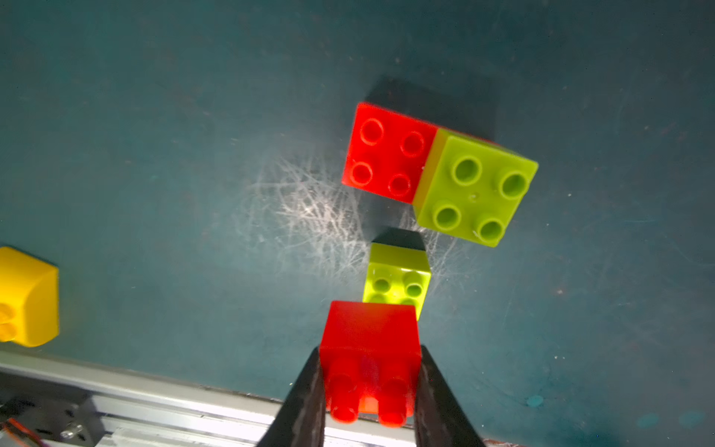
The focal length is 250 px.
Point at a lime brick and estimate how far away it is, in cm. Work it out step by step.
Pixel: (398, 269)
Edges: (366, 276), (427, 285)
Size in pixels = sqrt((427 - 366)^2 + (285 - 276)^2) = 62 px
True size ≈ 3.1 cm
Distance from the camera = focal length * true size / size in pixels = 250 * 3.1 / 62 = 12.5 cm
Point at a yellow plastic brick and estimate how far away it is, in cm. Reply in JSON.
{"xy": [475, 180], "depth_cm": 8.3}
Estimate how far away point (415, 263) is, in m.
0.127
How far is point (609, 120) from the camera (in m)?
0.111
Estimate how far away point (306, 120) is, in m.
0.118
